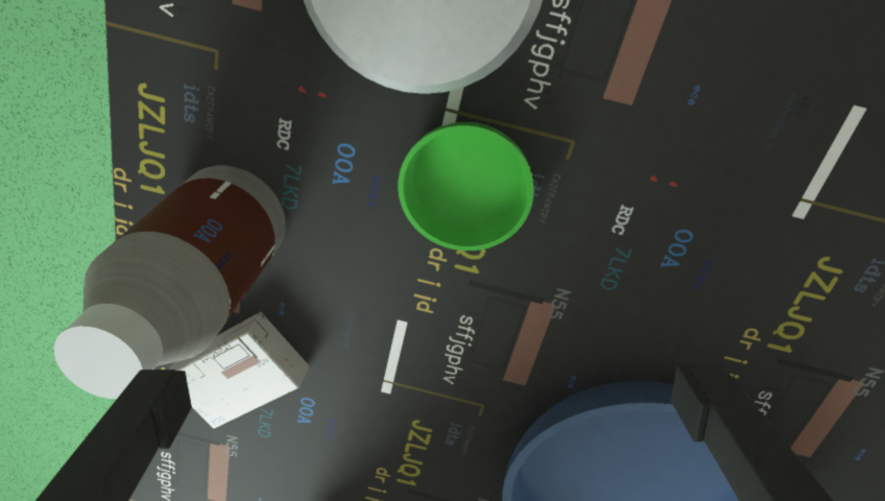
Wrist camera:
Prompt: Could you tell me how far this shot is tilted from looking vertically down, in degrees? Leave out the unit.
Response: 30

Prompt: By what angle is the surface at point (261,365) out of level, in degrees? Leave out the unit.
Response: 0

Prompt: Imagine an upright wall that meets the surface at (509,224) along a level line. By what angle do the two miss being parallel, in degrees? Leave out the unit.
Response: 12

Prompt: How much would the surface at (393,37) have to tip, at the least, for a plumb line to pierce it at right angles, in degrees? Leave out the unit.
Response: 0

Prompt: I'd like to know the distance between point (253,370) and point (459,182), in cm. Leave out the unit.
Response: 14.5

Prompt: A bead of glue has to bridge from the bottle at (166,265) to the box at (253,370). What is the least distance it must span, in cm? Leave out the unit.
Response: 2.8

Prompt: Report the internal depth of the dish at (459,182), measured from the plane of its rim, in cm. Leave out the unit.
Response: 1.1

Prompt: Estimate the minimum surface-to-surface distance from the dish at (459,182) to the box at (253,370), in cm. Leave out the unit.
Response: 10.3

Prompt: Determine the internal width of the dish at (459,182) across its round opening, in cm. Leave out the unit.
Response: 5.2

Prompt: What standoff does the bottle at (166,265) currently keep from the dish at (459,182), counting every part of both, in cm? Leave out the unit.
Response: 6.0

